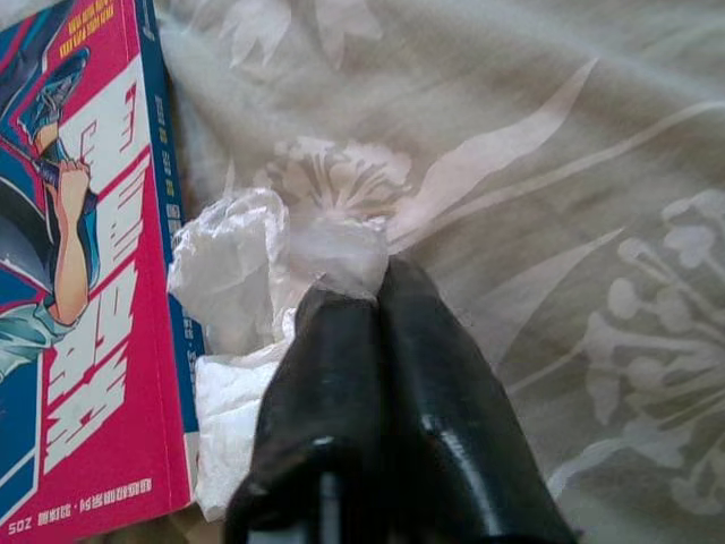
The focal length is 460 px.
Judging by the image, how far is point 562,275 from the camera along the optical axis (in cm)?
11.1

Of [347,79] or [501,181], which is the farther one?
[347,79]

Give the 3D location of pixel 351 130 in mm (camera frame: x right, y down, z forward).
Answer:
(-3, -44, 141)

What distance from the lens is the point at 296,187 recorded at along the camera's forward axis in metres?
0.139

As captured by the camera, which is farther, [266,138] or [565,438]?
[266,138]

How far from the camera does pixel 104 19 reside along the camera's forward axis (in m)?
0.180

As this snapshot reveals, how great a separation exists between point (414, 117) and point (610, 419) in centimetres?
9.6

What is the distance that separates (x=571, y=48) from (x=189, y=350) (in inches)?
5.39

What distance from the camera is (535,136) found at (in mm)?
123

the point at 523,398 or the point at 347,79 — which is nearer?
the point at 523,398

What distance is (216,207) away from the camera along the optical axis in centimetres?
12.7

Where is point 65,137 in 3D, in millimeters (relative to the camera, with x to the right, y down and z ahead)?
(-109, -50, 167)

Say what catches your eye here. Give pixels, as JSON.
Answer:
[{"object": "crumpled clear plastic wrapper", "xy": [245, 265]}]

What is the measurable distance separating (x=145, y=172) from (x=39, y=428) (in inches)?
3.25

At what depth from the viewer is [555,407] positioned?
107mm

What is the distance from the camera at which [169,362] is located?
122 mm

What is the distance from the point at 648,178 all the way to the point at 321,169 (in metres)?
0.088

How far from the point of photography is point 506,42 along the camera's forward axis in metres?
0.135
